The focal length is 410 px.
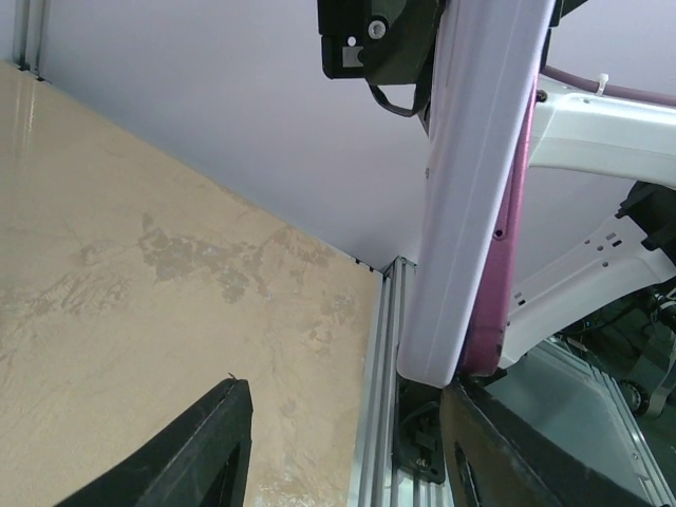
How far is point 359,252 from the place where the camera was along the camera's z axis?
805mm

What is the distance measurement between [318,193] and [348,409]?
15.24 inches

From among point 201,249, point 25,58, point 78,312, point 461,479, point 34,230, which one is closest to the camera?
point 461,479

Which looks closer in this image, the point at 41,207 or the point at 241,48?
the point at 41,207

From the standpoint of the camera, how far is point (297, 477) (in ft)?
1.329

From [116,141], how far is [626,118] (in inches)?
25.37

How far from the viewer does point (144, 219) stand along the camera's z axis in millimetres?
542

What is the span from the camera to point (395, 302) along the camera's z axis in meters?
0.709

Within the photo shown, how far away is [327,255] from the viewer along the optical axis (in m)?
0.702

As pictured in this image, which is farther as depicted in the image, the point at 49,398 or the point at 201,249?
the point at 201,249

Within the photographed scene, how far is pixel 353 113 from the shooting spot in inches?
25.89

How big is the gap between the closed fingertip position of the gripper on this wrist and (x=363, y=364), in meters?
0.483

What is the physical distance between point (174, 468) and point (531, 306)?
1.422 feet

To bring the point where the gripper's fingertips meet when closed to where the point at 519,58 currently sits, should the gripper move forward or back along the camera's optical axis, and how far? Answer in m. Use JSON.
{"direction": "back", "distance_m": 0.026}

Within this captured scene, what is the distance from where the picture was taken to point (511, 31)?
6.9 cm

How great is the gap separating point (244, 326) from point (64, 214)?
248 millimetres

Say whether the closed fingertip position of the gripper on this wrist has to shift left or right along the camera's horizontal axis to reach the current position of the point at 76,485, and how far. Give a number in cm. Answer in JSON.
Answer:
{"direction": "left", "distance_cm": 20.2}

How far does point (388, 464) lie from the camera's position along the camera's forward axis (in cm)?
47.0

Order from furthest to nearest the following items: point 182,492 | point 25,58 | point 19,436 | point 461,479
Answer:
point 25,58, point 19,436, point 461,479, point 182,492

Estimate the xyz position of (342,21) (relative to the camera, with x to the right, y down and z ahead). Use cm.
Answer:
(0.1, -10.3, 18.1)

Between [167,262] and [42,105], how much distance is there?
32.7 centimetres

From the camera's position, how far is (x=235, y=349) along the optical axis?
47.3 centimetres

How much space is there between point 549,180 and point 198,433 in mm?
735

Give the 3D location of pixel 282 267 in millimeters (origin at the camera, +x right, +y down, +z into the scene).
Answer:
(-85, 19, 618)

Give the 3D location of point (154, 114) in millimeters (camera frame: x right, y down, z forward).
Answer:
(-314, -239, 697)

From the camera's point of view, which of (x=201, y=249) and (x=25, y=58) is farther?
(x=25, y=58)

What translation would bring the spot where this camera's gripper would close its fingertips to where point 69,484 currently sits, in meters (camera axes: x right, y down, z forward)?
(-0.207, 0.141, 0.215)
